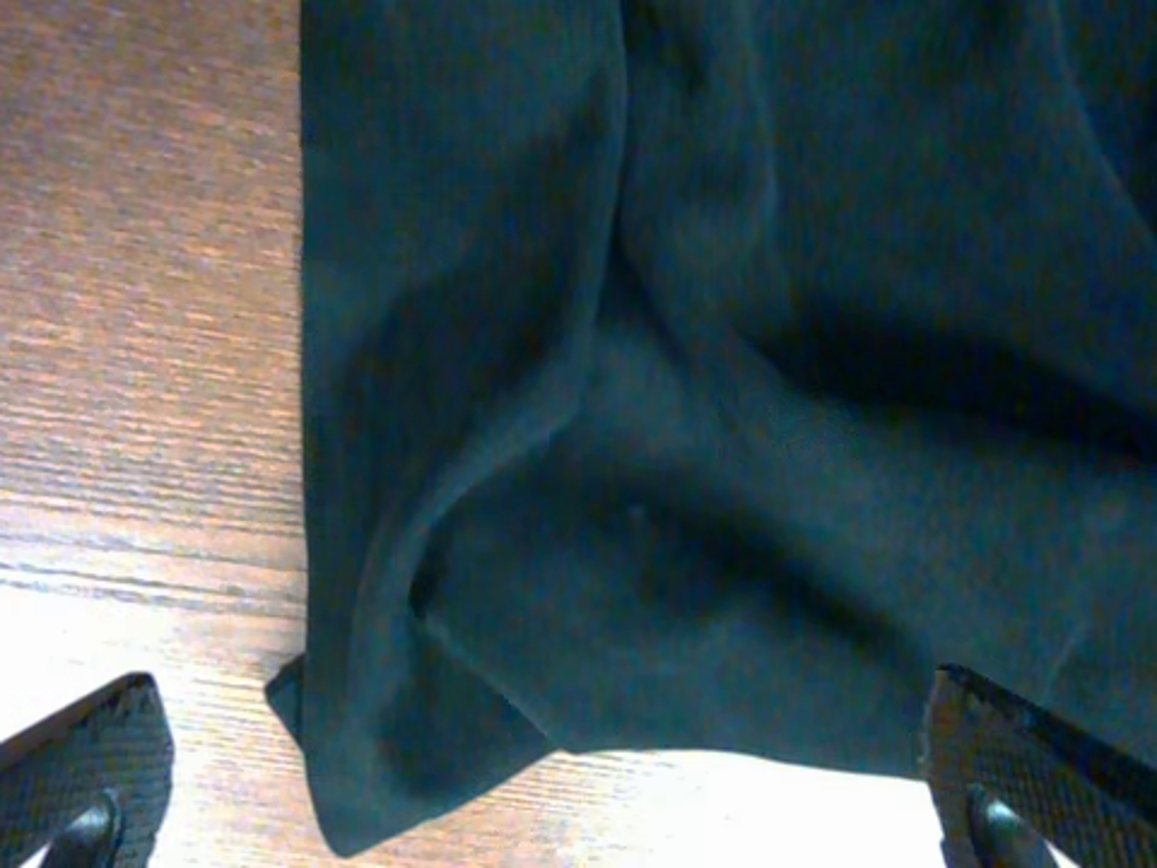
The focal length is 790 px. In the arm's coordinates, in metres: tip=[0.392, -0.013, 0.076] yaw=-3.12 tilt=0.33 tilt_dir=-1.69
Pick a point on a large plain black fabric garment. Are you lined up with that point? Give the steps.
Large plain black fabric garment: at (815, 285)
Going straight down, the gripper lands at: (531, 540)
Gap right in the image ≈ 0.062 m
Gap up in the image ≈ 0.057 m
Image right, in the arm's axes = (cos(yaw), sin(yaw)) = (cos(-3.12), sin(-3.12)) = (-1.000, -0.022)
Image up, in the arm's axes = (-sin(yaw), cos(yaw)) = (0.022, -1.000)
Move = gap right × image right + gap up × image up = 0.062 × (-1.000, -0.022) + 0.057 × (0.022, -1.000) = (-0.061, -0.058) m
Goal = tip + move = (0.392, -0.013) + (-0.061, -0.058) = (0.331, -0.071) m
Length of the move = √((-0.061)² + (-0.058)²) = 0.084 m
Lined up (within 0.02 m)? 0.084 ≥ 0.02, so no
